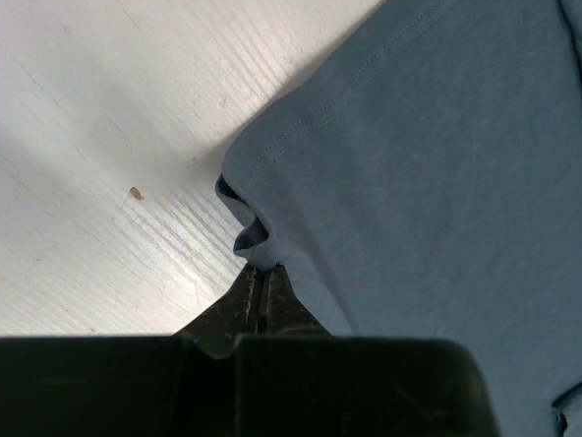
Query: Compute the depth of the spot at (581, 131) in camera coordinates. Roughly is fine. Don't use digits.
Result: Nine inches
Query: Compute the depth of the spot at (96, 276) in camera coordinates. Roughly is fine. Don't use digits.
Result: Seven inches
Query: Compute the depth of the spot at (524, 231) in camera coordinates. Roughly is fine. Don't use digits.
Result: Ten inches
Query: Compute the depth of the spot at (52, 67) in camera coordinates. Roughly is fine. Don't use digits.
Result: Six inches
